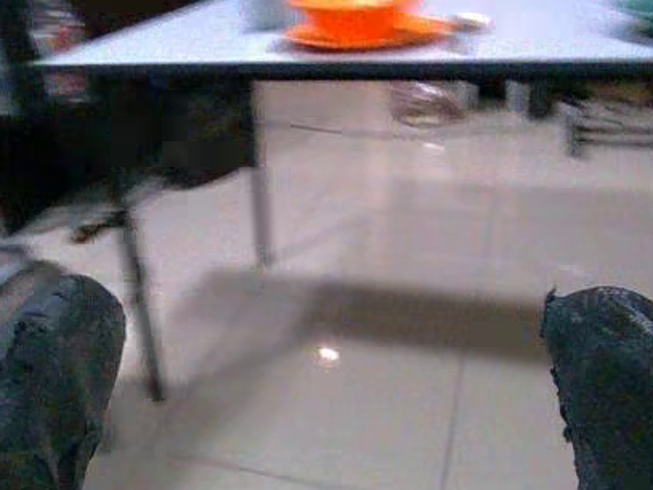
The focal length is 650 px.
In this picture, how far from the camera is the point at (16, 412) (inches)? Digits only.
2.6
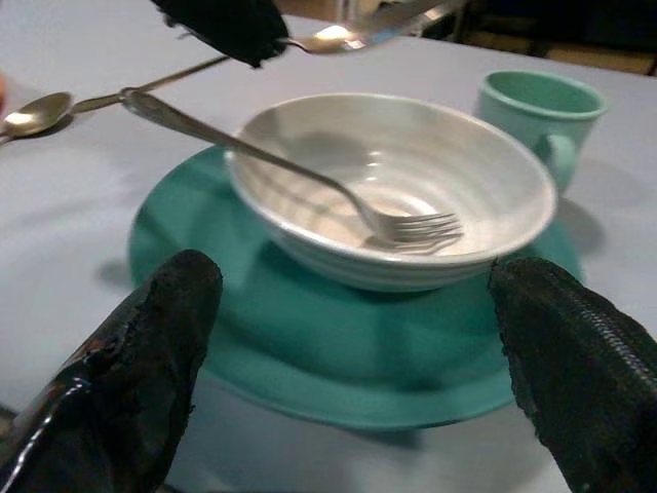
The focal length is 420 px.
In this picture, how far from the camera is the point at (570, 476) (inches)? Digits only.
2.8
